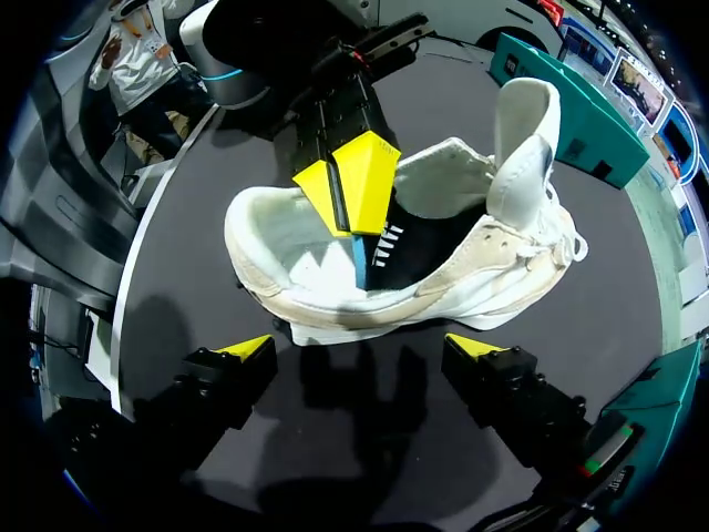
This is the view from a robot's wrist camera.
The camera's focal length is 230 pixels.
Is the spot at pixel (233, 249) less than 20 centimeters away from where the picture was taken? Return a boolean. True
